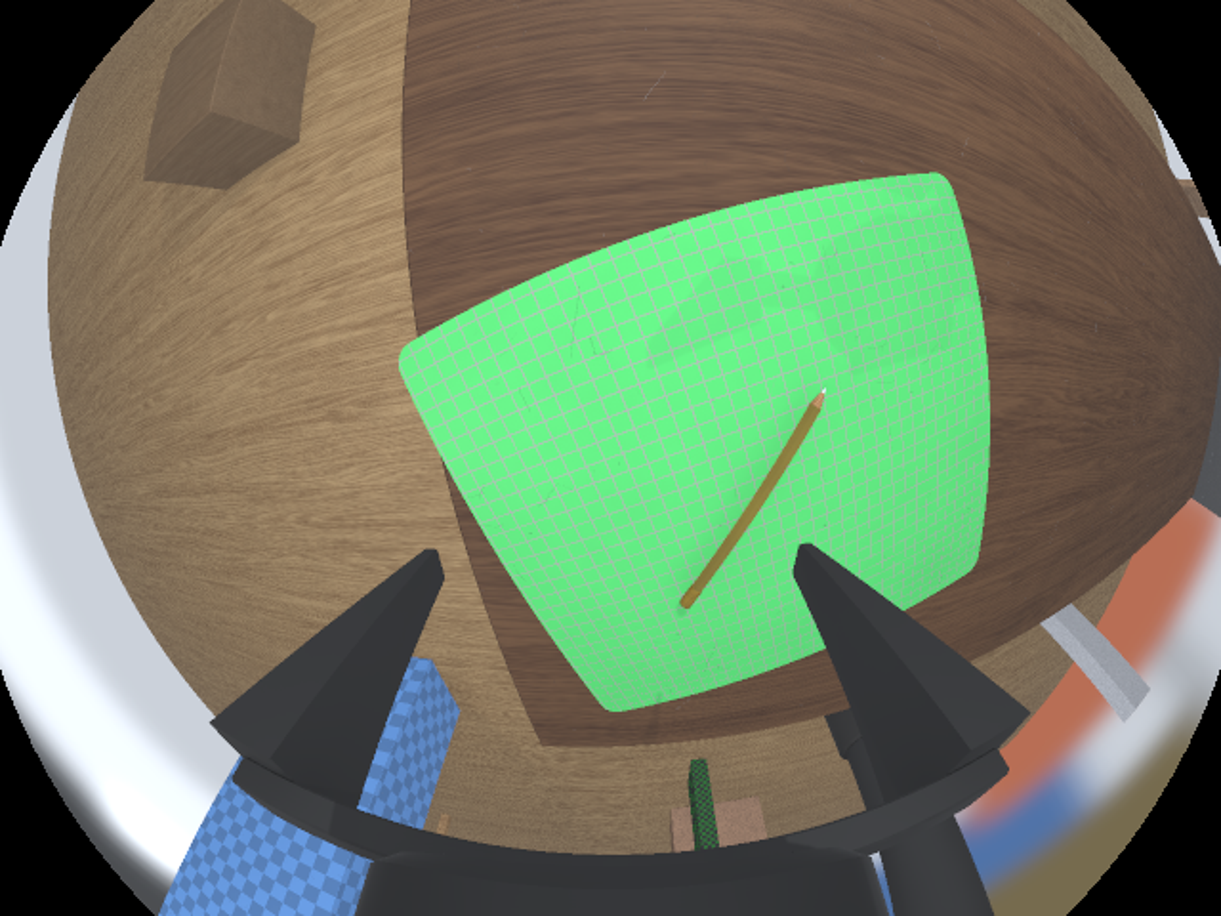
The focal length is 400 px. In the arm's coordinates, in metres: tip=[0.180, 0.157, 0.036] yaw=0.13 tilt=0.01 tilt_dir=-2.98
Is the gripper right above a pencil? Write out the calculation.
Pencil: at (756, 500)
Going straight down, the gripper lands at: (617, 440)
Error right in the picture ~ 0.072 m
Error up in the picture ~ -0.033 m
Picture right, in the arm's axes = (cos(yaw), sin(yaw)) = (cos(0.13), sin(0.13)) = (0.992, 0.130)
Picture up, in the arm's axes = (-sin(yaw), cos(yaw)) = (-0.130, 0.992)
Move = error right * picture right + error up * picture up = 0.072 * (0.992, 0.130) + (-0.033) * (-0.130, 0.992) = (0.076, -0.023) m
New position = tip + move = (0.180, 0.157) + (0.076, -0.023) = (0.256, 0.134) m
Length of the move = sqrt(0.076**2 + (-0.023)**2) = 0.079 m
Lined up (within 0.02 m)? 0.079 >= 0.02, so no
